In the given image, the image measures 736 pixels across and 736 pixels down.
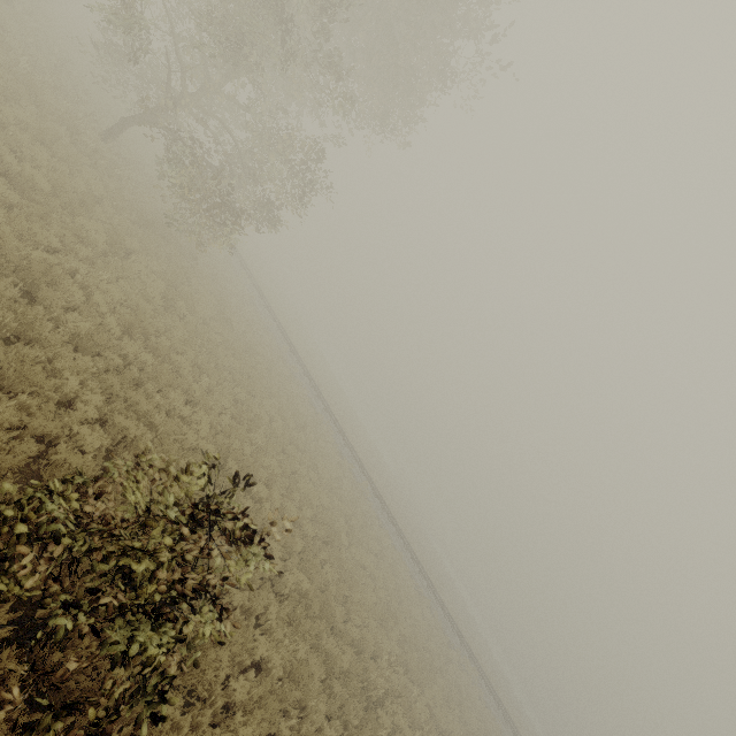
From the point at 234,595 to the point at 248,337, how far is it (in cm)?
1481

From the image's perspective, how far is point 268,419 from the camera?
15680mm

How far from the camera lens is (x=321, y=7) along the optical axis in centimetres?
1131

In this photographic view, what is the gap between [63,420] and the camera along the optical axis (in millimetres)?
6273

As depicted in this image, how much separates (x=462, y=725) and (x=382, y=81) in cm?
3091

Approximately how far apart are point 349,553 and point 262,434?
6317 millimetres

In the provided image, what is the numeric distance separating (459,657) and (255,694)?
23.0 metres

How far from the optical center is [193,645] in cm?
461

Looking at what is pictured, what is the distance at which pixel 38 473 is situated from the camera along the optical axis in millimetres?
5617

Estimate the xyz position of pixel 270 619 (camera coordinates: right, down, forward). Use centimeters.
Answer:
(-228, 589, 863)

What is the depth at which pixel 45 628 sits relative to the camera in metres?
4.58

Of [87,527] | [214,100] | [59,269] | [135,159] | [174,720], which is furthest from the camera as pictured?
[214,100]

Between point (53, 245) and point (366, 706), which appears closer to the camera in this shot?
point (53, 245)

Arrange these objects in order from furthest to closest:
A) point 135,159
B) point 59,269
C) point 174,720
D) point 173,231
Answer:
point 135,159 > point 173,231 > point 59,269 > point 174,720

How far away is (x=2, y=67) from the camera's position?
38.1 ft

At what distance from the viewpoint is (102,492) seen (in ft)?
13.2

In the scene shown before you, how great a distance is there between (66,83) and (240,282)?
13078 millimetres

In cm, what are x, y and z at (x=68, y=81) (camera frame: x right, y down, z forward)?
(-1343, -1286, 1650)

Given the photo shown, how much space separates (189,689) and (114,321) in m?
7.59

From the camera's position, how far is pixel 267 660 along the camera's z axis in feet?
25.3

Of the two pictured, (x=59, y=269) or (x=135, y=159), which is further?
(x=135, y=159)

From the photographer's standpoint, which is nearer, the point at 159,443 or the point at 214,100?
the point at 159,443
